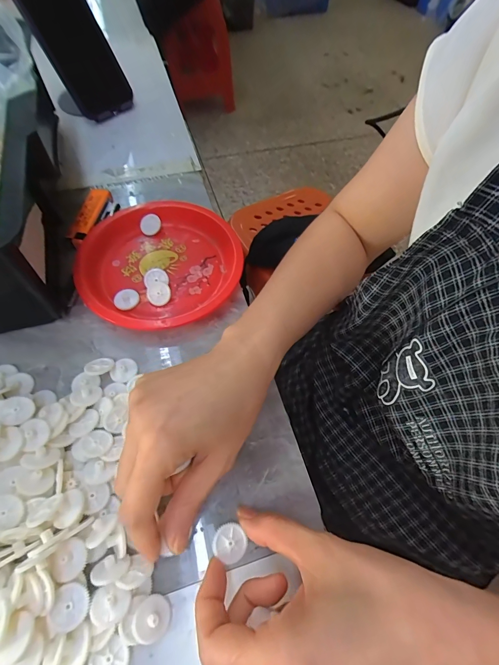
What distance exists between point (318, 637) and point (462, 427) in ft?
0.519

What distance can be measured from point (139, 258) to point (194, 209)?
79 mm

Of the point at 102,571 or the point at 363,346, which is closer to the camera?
the point at 102,571

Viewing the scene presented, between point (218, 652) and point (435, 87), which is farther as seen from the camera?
point (435, 87)

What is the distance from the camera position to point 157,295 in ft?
0.983

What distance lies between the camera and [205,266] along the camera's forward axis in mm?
327

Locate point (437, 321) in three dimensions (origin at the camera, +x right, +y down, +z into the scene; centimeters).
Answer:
(12.4, -0.7, 21.6)

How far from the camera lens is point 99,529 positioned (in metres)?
0.200

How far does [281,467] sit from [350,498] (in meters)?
0.133

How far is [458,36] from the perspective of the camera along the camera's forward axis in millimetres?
216

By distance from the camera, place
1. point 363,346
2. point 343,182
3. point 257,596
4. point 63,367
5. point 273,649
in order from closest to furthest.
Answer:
point 273,649 < point 257,596 < point 63,367 < point 363,346 < point 343,182

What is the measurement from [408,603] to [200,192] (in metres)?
0.404

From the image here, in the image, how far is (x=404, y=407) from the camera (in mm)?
249

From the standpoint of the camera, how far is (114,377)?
0.879 feet

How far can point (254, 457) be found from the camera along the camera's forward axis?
0.796ft

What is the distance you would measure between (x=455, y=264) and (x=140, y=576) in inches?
10.78

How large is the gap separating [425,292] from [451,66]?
0.146 metres

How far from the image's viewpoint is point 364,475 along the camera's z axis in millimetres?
319

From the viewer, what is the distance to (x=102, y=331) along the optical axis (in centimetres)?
28.8

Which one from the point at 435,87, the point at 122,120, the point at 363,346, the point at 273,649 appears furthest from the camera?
the point at 122,120

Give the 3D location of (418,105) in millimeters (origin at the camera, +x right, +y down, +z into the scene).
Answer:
(123, -164, 237)

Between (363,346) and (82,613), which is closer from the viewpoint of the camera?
(82,613)

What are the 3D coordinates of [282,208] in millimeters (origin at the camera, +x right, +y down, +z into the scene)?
(79, -304, 796)
